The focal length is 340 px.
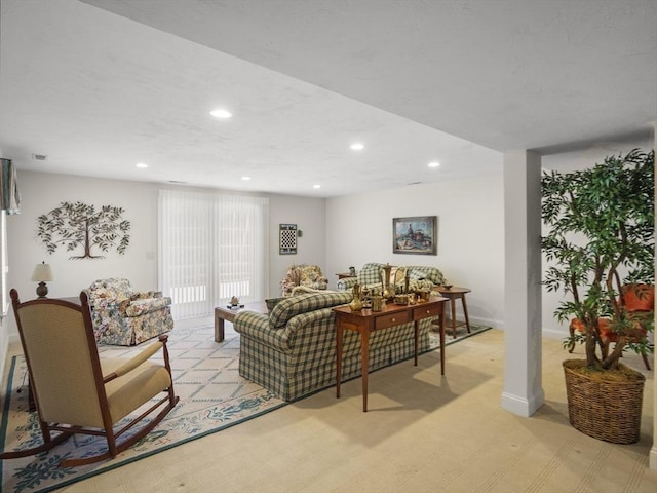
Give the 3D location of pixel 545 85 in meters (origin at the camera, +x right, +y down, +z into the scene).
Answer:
(1.09, -0.80, 1.71)

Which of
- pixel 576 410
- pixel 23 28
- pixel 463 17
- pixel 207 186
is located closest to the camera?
pixel 463 17

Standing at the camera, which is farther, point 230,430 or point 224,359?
point 224,359

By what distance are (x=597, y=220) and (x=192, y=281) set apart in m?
6.23

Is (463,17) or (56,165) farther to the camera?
(56,165)

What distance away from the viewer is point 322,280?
745 cm

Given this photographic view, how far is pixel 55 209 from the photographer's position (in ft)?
17.2

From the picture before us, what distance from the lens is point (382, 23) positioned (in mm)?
1223

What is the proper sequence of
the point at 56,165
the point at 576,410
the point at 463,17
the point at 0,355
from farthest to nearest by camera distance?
the point at 56,165, the point at 0,355, the point at 576,410, the point at 463,17

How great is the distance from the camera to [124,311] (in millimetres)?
4824

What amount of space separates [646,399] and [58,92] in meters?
5.49

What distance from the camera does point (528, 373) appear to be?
2.83 meters

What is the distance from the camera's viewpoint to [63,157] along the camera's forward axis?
4.26 metres

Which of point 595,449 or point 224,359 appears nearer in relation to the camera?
point 595,449

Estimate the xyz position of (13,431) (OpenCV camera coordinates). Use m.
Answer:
(-2.42, 1.43, 2.64)

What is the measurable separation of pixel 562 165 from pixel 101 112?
179 inches

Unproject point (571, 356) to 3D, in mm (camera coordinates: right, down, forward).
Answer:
(2980, 1354, 4199)

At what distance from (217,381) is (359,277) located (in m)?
3.98

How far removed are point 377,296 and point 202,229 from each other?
15.4 ft

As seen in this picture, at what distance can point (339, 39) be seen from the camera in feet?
4.34

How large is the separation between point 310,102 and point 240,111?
23.4 inches

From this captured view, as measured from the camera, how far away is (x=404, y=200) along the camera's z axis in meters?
6.83

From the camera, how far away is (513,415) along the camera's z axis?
284 centimetres
